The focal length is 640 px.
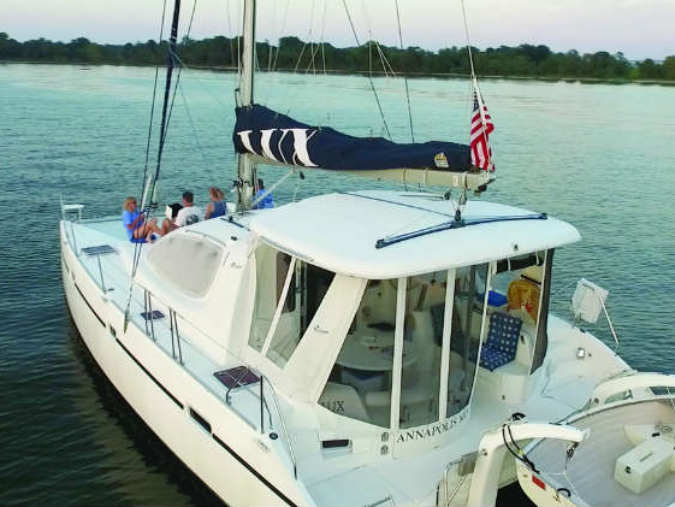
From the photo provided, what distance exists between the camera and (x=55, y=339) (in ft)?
35.3

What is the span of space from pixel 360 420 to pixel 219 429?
1.36m

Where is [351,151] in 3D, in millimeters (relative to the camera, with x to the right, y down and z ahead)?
(155, -1098, 6905)

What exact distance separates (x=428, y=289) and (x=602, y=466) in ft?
6.63

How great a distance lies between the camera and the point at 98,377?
944 cm

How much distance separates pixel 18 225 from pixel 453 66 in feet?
180

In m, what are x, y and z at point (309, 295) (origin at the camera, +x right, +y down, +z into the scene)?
(-0.25, 0.39, 5.90)

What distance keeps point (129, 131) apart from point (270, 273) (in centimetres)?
2815

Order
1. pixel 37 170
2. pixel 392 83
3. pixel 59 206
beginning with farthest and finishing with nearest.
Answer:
pixel 392 83 → pixel 37 170 → pixel 59 206

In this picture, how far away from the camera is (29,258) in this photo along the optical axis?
47.8ft

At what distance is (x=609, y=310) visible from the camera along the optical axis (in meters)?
13.3

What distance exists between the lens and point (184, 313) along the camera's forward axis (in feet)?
24.0

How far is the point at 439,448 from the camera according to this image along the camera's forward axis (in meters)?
5.77

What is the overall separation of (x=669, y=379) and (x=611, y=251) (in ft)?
39.9

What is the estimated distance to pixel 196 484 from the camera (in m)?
6.95

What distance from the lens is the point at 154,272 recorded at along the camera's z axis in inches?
321

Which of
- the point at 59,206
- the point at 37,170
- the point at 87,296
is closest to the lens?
the point at 87,296

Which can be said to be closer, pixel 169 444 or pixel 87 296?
pixel 169 444

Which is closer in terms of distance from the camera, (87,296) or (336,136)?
(336,136)

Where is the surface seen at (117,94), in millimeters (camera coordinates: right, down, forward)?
(-16475, -11888, 48329)

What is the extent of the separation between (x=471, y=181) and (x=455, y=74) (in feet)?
215

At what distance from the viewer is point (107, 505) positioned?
698 cm

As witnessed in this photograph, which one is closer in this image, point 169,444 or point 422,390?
point 422,390
